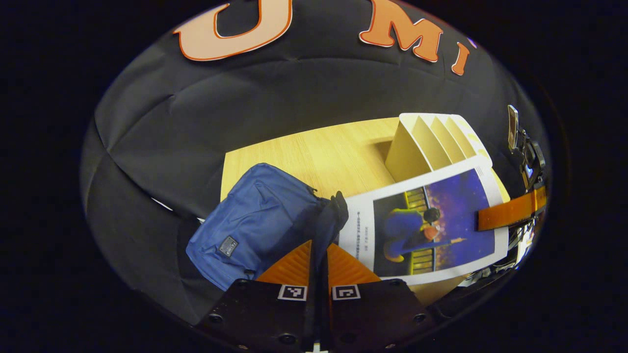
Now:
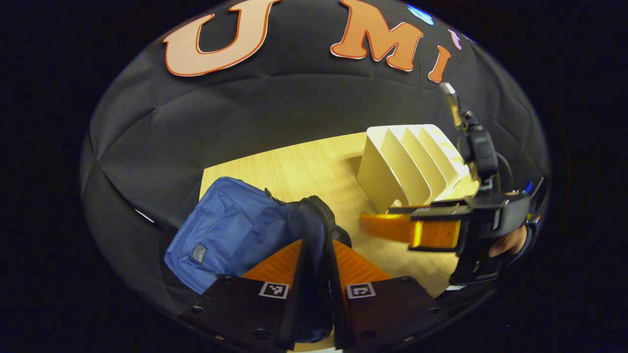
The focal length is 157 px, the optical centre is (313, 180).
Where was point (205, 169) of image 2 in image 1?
[227, 153]
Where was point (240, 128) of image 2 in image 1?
[266, 111]
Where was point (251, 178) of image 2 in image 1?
[277, 161]
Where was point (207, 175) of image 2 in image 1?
[229, 159]
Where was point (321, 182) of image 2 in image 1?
[348, 165]
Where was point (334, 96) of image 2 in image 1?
[362, 80]
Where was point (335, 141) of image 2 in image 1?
[362, 126]
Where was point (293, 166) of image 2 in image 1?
[321, 150]
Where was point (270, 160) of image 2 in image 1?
[296, 143]
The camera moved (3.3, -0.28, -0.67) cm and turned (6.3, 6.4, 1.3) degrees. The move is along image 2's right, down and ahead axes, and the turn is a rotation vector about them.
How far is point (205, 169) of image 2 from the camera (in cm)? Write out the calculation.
Match in image 1: (227, 153)
Lens distortion: too large to triangulate
Depth by eye ≈ 51.3 cm
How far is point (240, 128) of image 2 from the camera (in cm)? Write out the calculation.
Match in image 1: (266, 111)
Lens distortion: too large to triangulate
Depth by eye ≈ 43.5 cm
